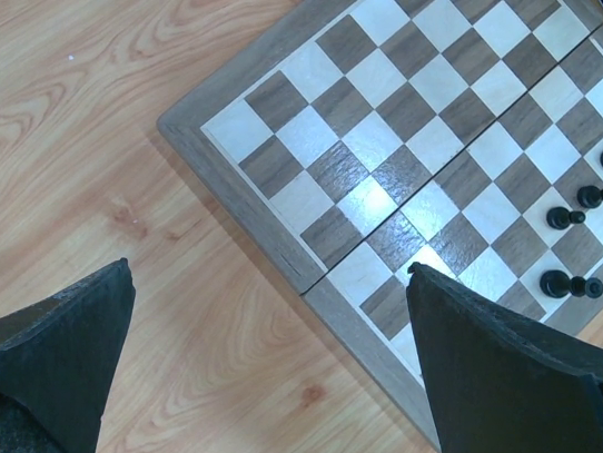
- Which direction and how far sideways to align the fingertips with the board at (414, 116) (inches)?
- I'd say 3.7 in right.
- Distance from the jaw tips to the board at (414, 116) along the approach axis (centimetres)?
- Roughly 17.1 cm.
